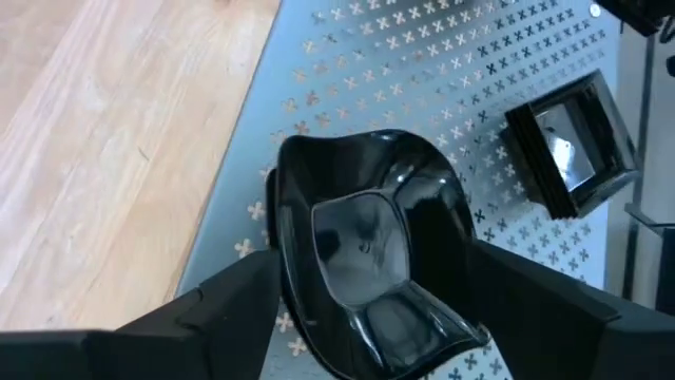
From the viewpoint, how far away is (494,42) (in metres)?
0.20

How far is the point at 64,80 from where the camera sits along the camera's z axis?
0.822 feet

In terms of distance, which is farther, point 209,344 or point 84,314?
point 84,314

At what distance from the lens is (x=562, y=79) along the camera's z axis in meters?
0.22

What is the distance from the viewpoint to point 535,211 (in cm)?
19.2

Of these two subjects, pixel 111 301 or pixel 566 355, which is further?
pixel 111 301

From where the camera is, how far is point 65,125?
0.25m

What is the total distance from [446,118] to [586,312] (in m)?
0.13

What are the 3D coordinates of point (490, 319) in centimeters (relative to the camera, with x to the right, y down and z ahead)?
(4.1, 3.4, 9.2)

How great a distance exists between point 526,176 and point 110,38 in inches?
12.47

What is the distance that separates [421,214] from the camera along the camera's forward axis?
130 mm

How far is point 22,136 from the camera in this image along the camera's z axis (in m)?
0.24

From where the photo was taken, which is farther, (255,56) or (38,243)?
(255,56)

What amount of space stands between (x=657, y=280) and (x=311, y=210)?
2181mm

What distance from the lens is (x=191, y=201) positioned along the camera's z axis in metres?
0.27

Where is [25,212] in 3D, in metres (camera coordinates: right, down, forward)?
(-0.216, 0.013, 0.231)

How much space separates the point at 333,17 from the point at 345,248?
0.363 feet
